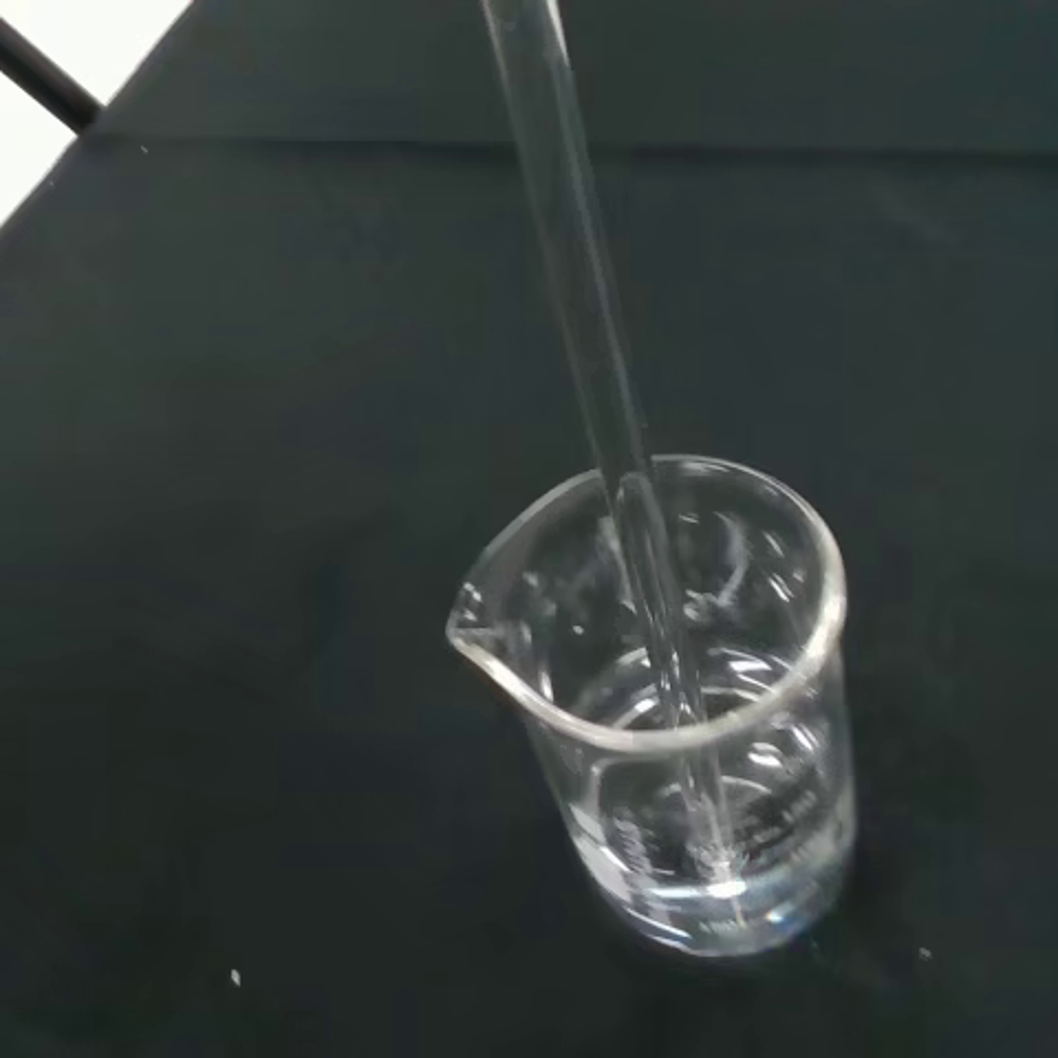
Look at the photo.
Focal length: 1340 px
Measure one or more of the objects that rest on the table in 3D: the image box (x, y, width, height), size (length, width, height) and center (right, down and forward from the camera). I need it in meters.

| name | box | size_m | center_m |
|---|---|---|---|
| clear glass beaker | [447, 456, 408, 501] | [0.066, 0.066, 0.096] | [0.032, 0.042, 0.288] |

